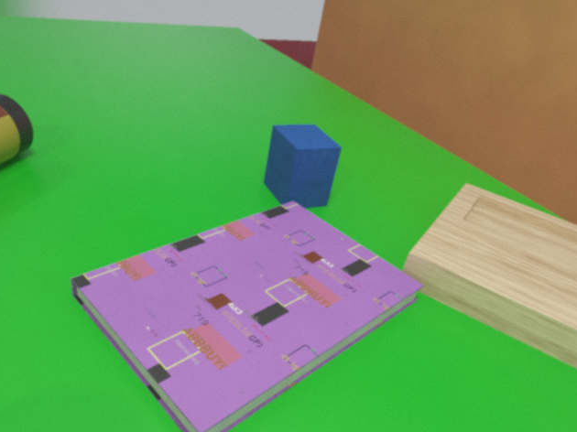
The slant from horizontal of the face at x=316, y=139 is 0°.
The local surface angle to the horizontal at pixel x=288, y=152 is 90°.
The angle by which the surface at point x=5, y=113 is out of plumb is 47°.
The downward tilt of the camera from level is 31°.
